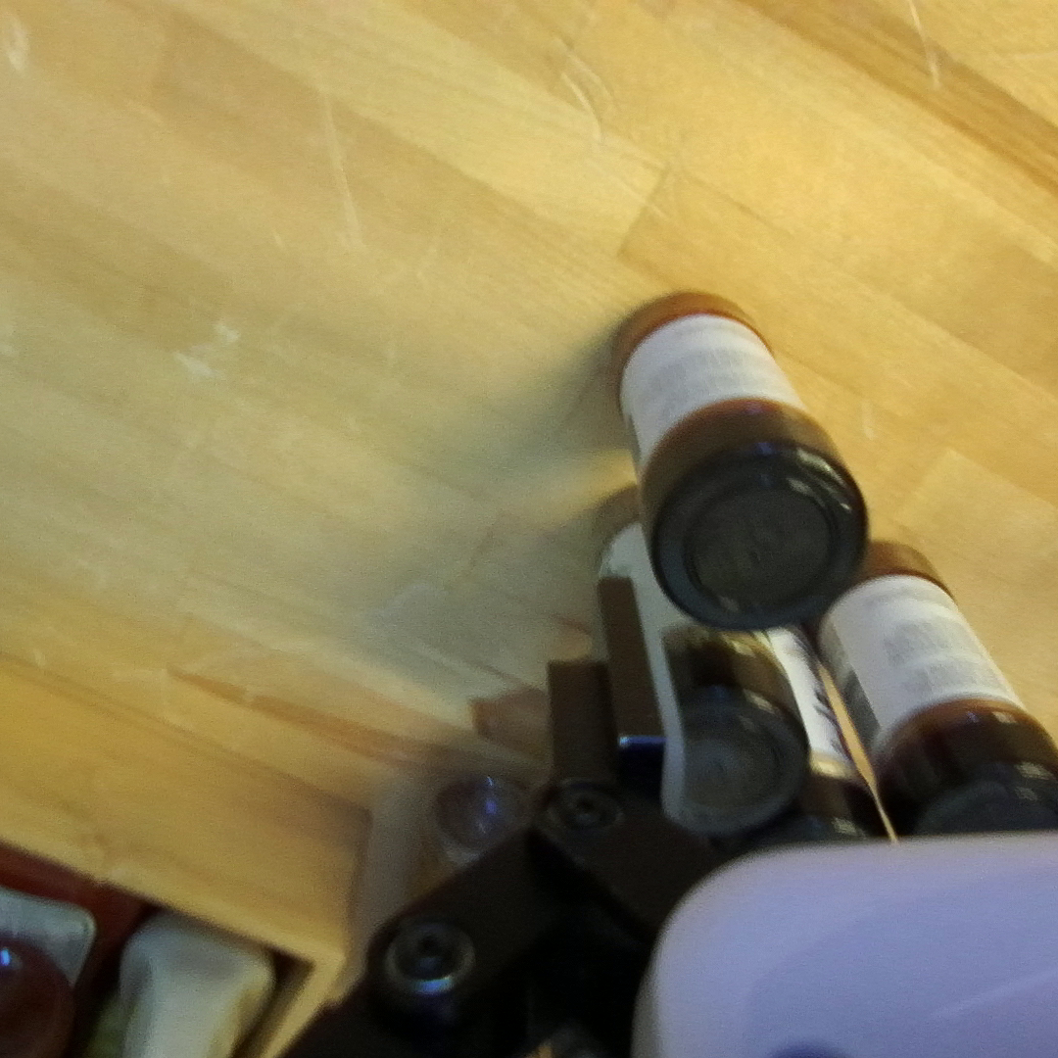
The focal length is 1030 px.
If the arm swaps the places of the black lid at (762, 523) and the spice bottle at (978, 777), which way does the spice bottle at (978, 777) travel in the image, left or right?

left

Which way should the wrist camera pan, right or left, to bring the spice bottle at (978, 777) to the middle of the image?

right

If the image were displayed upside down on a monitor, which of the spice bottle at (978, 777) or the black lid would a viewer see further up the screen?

the spice bottle

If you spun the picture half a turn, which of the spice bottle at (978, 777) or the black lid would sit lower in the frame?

the black lid

